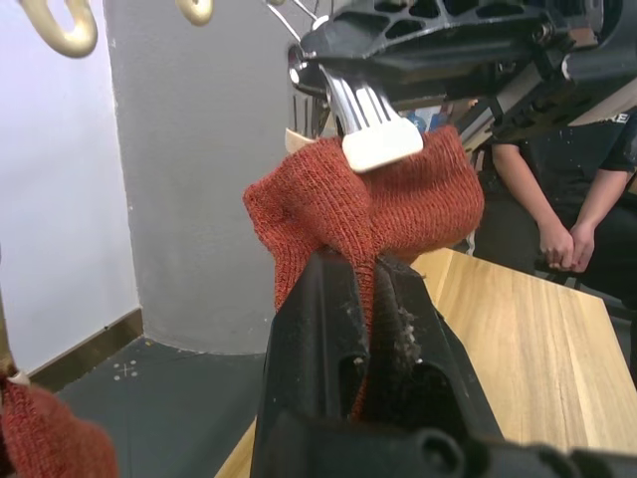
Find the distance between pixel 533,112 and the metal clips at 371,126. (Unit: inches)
~2.5 inches
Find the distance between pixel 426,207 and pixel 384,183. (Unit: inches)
~0.5 inches
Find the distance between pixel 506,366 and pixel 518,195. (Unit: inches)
~25.3 inches
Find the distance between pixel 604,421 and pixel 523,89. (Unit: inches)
~13.1 inches
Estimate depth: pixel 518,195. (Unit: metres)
The camera is 0.903 metres from pixel 518,195.
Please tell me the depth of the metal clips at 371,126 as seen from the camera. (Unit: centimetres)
9.9 centimetres.
